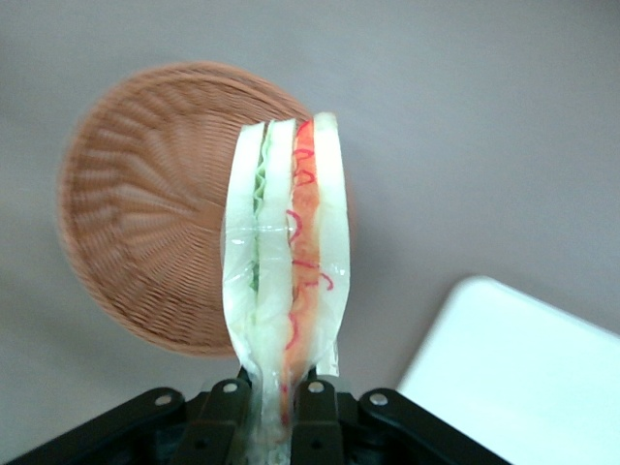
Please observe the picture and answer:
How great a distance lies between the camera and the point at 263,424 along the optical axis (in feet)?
0.394

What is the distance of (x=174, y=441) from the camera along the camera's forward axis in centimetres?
10.5

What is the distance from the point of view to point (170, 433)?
4.10 inches

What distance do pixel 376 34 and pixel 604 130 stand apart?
25.7 cm

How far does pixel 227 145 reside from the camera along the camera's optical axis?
38.9 centimetres

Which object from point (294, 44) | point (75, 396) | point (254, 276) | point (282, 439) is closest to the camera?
point (282, 439)

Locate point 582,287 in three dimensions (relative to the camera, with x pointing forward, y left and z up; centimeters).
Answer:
(42.5, -30.7, -5.7)

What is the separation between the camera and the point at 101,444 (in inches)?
3.59

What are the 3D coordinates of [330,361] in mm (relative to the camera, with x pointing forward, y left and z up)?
(131, -6, -43)

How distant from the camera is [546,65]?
1.237ft

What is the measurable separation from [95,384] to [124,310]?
150 millimetres

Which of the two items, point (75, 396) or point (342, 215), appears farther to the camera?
point (75, 396)

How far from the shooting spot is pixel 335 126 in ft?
0.569

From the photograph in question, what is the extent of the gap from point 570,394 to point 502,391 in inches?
3.13

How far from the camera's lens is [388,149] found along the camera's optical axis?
0.400 meters

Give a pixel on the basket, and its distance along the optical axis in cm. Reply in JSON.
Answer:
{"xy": [145, 232], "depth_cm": 41.6}

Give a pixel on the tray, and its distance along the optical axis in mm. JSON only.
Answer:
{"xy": [523, 378], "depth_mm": 448}

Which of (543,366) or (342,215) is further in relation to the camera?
(543,366)

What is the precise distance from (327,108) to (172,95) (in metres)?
0.154
